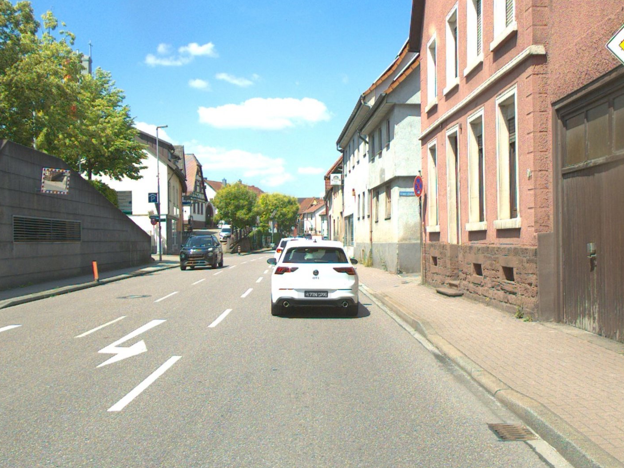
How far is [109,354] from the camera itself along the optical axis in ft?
30.9

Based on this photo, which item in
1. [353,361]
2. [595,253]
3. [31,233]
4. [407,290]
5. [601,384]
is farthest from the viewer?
[31,233]

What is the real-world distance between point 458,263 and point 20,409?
40.4 feet

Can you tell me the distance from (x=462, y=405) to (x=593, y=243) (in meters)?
4.08

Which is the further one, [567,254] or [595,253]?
[567,254]

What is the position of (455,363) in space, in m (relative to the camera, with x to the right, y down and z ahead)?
(1.78, 1.53, 8.82)

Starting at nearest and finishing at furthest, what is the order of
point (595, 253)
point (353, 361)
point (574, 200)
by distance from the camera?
point (353, 361)
point (595, 253)
point (574, 200)

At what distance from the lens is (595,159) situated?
972 centimetres

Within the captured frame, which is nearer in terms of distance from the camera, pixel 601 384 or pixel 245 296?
pixel 601 384

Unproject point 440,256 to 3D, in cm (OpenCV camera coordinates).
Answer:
(332, 55, 1840)

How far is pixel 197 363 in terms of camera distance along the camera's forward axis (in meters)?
8.86

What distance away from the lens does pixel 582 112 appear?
10.2 meters

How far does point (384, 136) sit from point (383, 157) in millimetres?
836

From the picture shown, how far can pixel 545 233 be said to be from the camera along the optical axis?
36.4 ft

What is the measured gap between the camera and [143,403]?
661 centimetres

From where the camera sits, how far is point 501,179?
43.0 ft

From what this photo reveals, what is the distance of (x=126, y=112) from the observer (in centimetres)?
4147

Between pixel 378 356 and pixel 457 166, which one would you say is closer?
pixel 378 356

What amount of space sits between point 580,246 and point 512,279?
2529mm

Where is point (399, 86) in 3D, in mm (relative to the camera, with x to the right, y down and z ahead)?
(3097, -4952, 25158)

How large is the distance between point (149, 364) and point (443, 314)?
5917mm

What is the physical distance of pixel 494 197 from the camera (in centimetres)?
1351

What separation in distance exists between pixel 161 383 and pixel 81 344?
3484mm
